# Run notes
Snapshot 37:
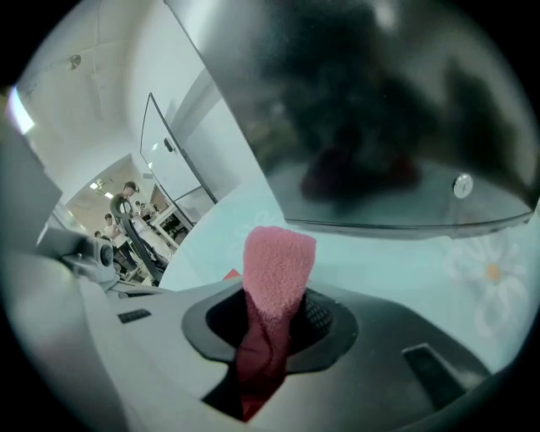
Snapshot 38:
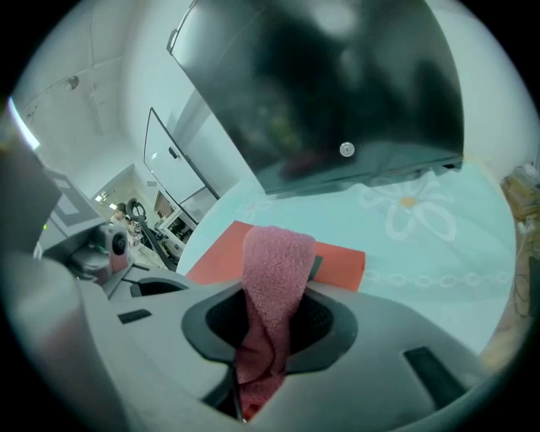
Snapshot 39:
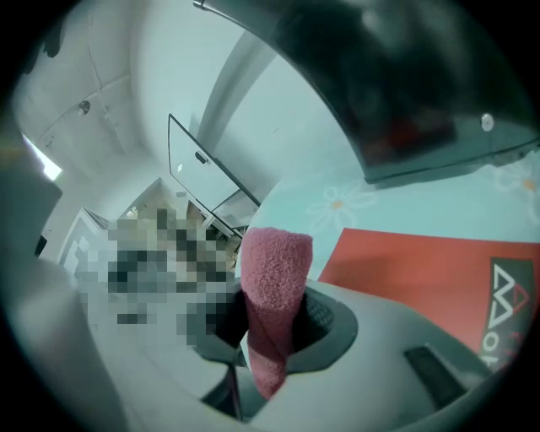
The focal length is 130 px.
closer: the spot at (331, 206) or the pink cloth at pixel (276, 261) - The pink cloth at pixel (276, 261)
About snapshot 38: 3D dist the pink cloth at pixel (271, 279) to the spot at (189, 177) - 49.9 in
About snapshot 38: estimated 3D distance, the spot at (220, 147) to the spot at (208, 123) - 9.0 in
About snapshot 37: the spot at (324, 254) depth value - 5.9 in
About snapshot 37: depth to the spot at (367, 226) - 4.6 in
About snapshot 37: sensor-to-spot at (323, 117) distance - 3.1 in
